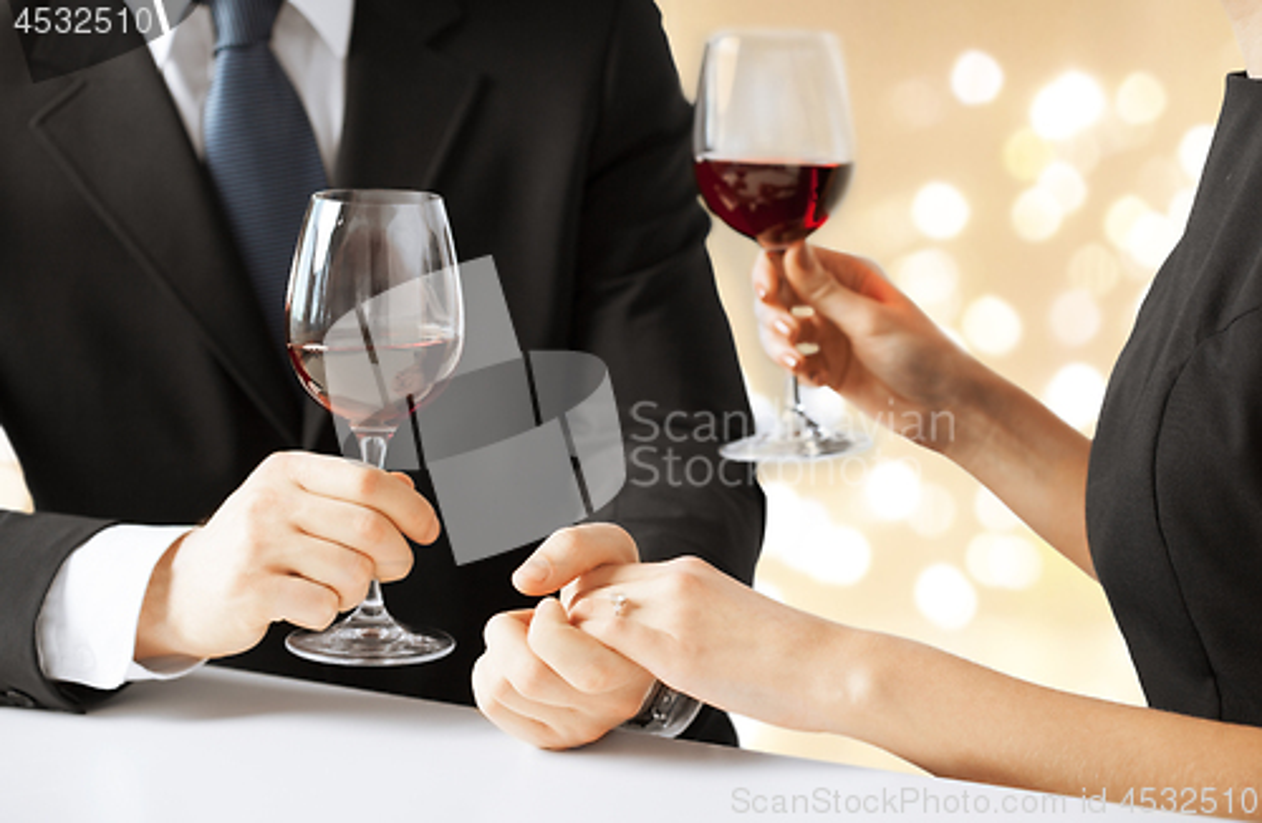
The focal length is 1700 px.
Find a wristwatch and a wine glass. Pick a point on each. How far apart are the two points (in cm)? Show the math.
Wristwatch: at (665, 713), depth ≈ 77.6 cm
Wine glass: at (372, 362), depth ≈ 73.5 cm
Gap across the image ≈ 20.4 cm
Depth gap = 77.6 - 73.5 = 4.1 cm
Straight-line distance = √(gap across the image² + depth gap²) = √(20.4² + 4.1²) = 20.8 cm
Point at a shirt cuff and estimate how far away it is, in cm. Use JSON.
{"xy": [104, 609], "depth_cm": 77.4}
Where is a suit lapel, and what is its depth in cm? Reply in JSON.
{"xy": [167, 215], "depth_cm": 99.9}
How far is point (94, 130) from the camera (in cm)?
100.4
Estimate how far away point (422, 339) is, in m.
0.738
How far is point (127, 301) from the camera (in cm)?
102.5
